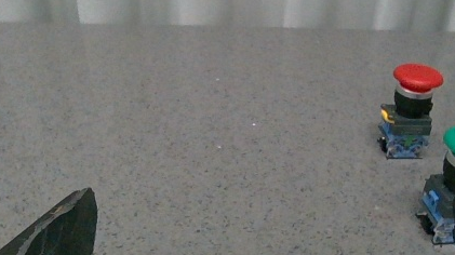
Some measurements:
Quick check: width of the red-capped button, in mm? Tell me briefly.
Answer:
Close to 35 mm.
distance from camera to the red-capped button, in mm? Tell me briefly.
Answer:
Roughly 338 mm from the viewpoint.
